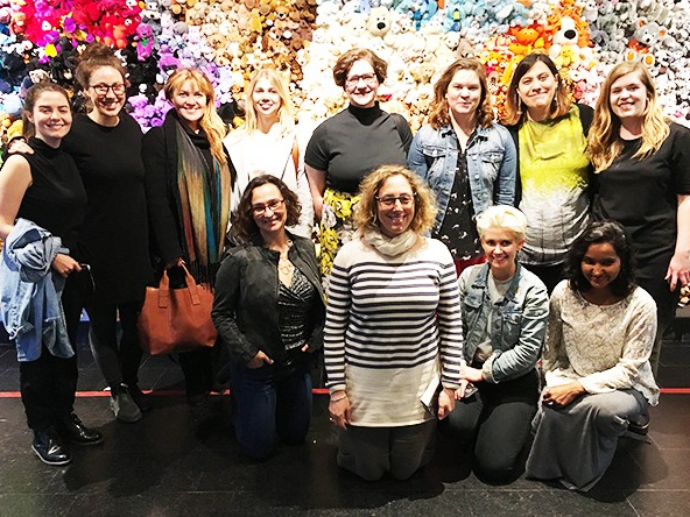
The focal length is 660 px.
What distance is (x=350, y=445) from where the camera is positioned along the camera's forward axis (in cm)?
267

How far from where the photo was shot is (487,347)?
277 cm

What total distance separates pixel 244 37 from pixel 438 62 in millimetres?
1284

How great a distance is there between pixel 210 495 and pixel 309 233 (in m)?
1.33

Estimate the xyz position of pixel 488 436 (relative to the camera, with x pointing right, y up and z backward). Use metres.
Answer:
(0.60, -0.74, -2.75)

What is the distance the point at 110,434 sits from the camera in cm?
313

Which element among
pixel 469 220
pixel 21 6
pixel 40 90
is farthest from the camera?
pixel 21 6

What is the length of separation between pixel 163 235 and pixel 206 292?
1.13 ft

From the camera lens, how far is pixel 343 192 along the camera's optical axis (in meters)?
3.14

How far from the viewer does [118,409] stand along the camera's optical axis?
3.28 meters

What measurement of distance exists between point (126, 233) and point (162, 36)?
1.89 meters

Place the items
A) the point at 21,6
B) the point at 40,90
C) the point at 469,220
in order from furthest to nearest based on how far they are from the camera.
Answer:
the point at 21,6
the point at 469,220
the point at 40,90

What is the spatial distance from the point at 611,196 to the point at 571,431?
105 cm

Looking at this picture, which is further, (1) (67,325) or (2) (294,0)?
(2) (294,0)

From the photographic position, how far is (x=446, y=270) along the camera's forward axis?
8.36 feet

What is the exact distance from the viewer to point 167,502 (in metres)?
2.59

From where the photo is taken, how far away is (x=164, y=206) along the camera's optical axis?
3.07 meters

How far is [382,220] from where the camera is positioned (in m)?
2.51

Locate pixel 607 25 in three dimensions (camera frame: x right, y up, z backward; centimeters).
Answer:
(172, 153, -433)

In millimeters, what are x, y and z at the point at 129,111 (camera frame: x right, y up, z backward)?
(-1383, 948, -4252)

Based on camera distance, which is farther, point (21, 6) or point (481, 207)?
point (21, 6)

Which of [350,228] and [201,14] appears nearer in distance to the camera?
[350,228]

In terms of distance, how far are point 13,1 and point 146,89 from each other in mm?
1025
